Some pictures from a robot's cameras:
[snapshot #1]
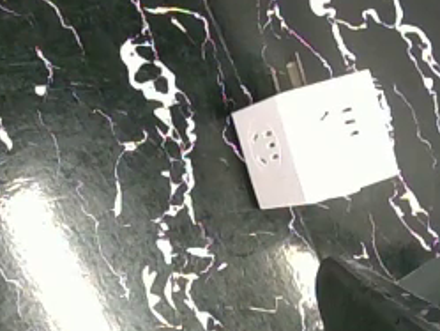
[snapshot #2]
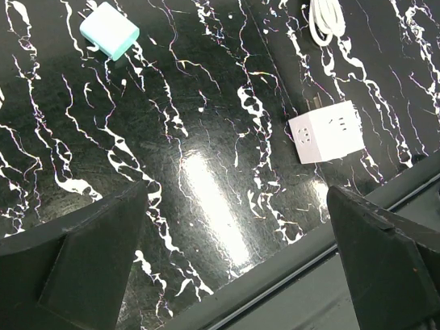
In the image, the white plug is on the right.
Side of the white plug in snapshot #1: right.
